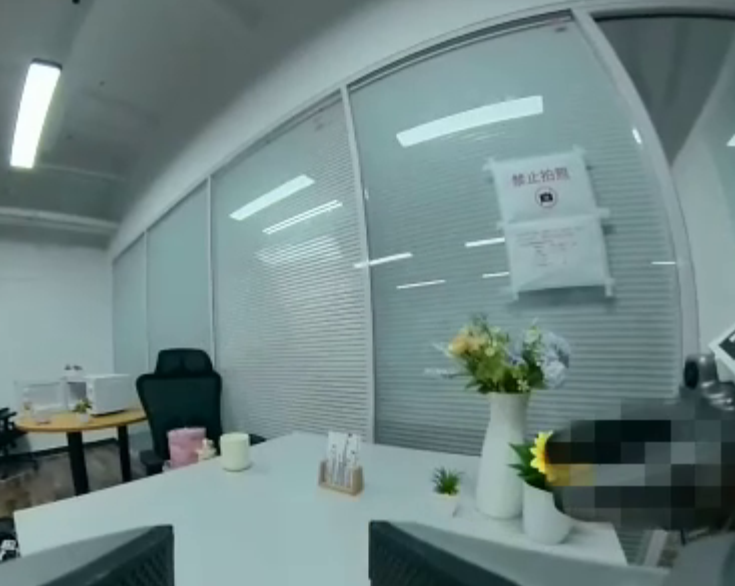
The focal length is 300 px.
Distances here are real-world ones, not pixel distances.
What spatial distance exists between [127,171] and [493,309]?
150.52 inches

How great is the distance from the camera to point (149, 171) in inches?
96.63

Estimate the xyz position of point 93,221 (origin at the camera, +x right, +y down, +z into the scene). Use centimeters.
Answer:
(-276.6, -97.9, 242.6)

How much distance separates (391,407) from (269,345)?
710 millimetres

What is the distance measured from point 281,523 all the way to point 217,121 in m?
2.436

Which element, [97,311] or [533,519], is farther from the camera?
[97,311]

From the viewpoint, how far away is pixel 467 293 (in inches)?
43.38

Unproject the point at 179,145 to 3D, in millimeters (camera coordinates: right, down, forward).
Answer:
(-1438, -1334, 2190)

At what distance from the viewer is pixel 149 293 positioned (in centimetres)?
220.4

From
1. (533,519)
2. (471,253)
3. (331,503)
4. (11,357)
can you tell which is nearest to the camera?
(533,519)

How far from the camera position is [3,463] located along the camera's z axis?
121.4cm

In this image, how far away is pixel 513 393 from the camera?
1.681ft

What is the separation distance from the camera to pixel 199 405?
138.6 cm

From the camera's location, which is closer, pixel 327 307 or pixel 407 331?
pixel 407 331

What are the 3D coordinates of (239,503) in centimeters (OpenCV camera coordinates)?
(-24.3, 42.6, 47.6)

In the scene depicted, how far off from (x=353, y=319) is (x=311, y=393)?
1.304 feet

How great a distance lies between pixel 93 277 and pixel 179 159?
1.886 meters

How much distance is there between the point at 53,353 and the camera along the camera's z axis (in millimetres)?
2042

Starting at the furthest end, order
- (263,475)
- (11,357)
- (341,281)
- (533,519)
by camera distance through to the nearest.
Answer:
(11,357) → (341,281) → (263,475) → (533,519)

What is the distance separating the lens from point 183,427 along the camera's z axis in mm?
1275

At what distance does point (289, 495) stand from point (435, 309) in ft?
2.672

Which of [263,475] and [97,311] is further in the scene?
[97,311]

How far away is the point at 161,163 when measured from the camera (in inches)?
91.76
